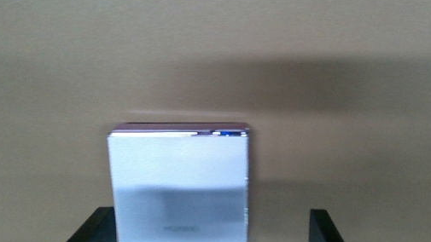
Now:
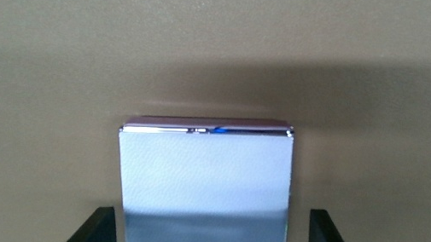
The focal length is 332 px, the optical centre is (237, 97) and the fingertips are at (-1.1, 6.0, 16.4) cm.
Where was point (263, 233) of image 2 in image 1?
[227, 215]
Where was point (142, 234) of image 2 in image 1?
[129, 218]
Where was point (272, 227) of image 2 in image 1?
[234, 210]
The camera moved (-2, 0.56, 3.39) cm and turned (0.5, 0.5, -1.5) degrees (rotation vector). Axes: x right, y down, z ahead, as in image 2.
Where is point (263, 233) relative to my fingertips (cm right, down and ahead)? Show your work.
Match in image 1: (227, 215)
Lens distortion: small
Corrected for the turn = (227, 215) rotated by (-0.5, -0.5, 1.5) degrees = (221, 218)
Shift in x = 221 - 263 = -42 px
Pixels from centre = 221 - 237 = -16 px
Depth = (focal length · move right - pixels from centre · move ahead) / shift = (332 · (-2) - (-16) · 3.39) / (-42) = (-664 - (-54.24)) / (-42) = -609.76 / (-42) = 14.5 cm
Right of the camera = (x - centre x) · depth / focal length = (263 - 237) · 14.5 / 332 = 1.1 cm
Down from the camera = (y - centre y) · depth / focal length = (233 - 97) · 14.5 / 332 = 5.9 cm
Offset = (right, down, depth) - fingertips = (1.1, 5.9, 14.5) - (-1.1, 6.0, 16.4) = (2.2, -0.1, -1.9) cm
If I closed now, would that point be between the fingertips? maybe
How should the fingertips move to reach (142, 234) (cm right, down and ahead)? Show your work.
Match in image 1: (129, 218)
Lens distortion: small
Corrected for the turn = (129, 218) rotated by (-0.5, -0.5, 1.5) degrees = (122, 219)
Shift in x = 122 - 142 = -20 px
Pixels from centre = 122 - 237 = -115 px
Depth = (focal length · move right - pixels from centre · move ahead) / shift = (332 · (-2) - (-115) · 3.39) / (-20) = (-664 - (-389.85)) / (-20) = -274.15 / (-20) = 13.7 cm
Right of the camera = (x - centre x) · depth / focal length = (142 - 237) · 13.7 / 332 = -3.9 cm
Down from the camera = (y - centre y) · depth / focal length = (234 - 97) · 13.7 / 332 = 5.7 cm
Offset = (right, down, depth) - fingertips = (-3.9, 5.7, 13.7) - (-1.1, 6.0, 16.4) = (-2.8, -0.3, -2.7) cm
If I closed now, would that point be between the fingertips? maybe
